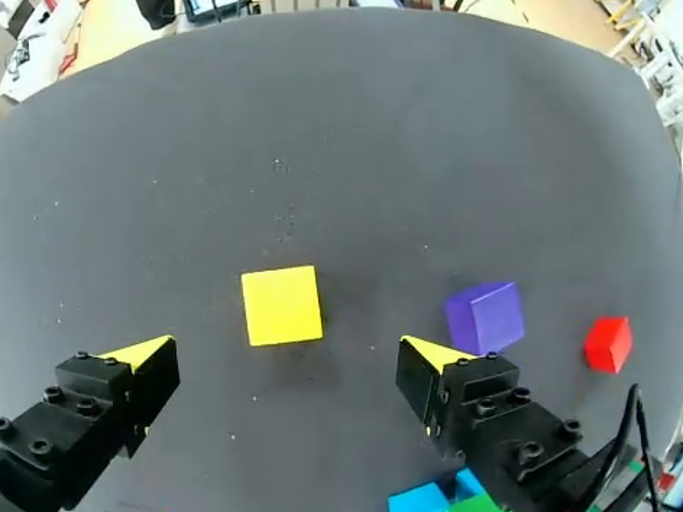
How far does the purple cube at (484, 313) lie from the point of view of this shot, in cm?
12 centimeters

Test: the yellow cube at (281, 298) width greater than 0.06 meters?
no

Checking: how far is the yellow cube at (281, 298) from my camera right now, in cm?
12 centimeters

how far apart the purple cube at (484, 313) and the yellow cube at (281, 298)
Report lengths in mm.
92 millimeters

